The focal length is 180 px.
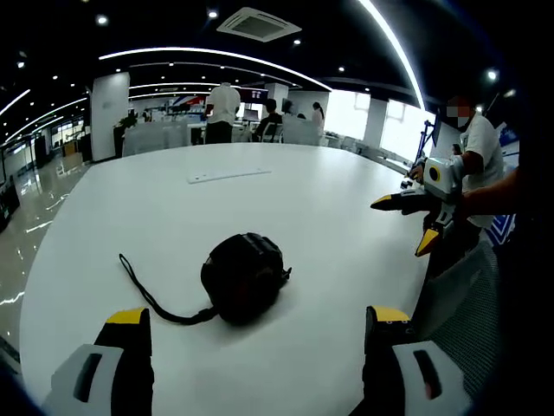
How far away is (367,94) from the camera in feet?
12.085

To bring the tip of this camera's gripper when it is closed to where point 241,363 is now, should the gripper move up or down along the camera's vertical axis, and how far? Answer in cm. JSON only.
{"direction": "down", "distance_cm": 8.3}

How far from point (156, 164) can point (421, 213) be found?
3.396 feet

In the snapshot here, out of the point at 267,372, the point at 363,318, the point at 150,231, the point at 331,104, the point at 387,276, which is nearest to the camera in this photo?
the point at 267,372

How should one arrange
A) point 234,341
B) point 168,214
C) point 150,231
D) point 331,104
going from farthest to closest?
point 331,104 > point 168,214 > point 150,231 > point 234,341

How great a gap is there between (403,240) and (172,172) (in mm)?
691

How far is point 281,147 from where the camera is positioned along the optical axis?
1016 millimetres

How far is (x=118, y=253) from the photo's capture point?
0.746ft

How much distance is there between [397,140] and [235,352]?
516.0cm

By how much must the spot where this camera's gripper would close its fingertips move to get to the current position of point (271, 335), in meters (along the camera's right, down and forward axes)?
(0.000, 0.067, 0.054)

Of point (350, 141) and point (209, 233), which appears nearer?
point (209, 233)

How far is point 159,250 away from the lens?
0.834 ft

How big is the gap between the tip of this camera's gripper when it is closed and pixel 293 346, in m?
0.090

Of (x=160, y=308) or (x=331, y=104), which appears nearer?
(x=160, y=308)

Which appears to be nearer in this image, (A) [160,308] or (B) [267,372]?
(B) [267,372]

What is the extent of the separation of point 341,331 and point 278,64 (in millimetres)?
5515

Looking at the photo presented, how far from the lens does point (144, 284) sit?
0.195 m

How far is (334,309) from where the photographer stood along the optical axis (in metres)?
0.201

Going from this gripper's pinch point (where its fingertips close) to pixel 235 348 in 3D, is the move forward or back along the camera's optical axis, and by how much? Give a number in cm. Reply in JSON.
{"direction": "forward", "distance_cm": 3.7}

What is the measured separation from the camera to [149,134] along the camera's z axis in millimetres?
987

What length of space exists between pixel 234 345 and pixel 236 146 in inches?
36.93

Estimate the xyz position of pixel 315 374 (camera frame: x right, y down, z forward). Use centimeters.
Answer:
(4.7, 15.5, 13.1)

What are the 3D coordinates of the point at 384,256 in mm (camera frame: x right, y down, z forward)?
(218, 70, 289)

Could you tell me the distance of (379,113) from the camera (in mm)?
3622

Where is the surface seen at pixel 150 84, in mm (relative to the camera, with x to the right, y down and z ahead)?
(-3745, -4278, 3700)

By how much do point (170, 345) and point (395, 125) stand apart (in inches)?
209.75

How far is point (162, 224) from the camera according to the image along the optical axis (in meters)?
0.309
